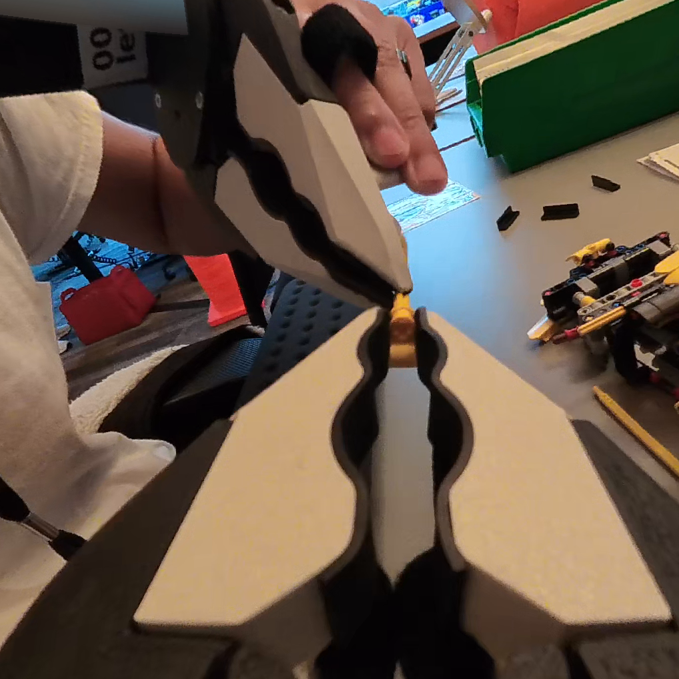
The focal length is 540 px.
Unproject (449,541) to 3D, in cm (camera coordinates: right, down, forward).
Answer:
(1.5, 2.8, 7.0)

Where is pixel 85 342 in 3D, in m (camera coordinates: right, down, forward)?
(-1.413, 0.035, 3.302)

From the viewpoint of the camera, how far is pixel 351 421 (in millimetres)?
99

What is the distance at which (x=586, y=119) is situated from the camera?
1.786ft

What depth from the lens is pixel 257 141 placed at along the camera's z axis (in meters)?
0.194

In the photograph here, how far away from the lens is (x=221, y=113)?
0.216 m

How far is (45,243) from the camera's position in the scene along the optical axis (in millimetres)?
386

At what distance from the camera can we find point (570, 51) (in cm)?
50.8

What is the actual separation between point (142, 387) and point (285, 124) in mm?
405

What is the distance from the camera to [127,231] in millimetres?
435

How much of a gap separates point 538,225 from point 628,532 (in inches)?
16.68

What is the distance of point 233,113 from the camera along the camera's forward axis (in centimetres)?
21.8

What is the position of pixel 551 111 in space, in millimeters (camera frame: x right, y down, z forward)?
(221, -233, 542)

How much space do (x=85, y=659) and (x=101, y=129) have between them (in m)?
0.390

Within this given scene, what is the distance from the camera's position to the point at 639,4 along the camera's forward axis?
0.644 meters
